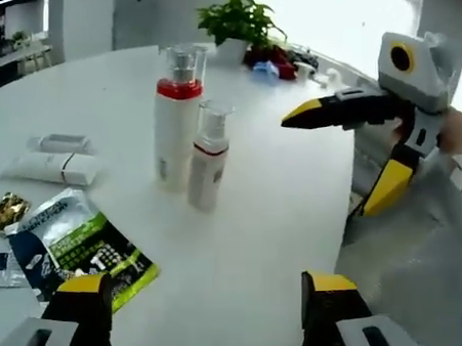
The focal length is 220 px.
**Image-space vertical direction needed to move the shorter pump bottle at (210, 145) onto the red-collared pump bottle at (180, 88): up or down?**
up

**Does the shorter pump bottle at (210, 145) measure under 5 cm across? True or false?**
true

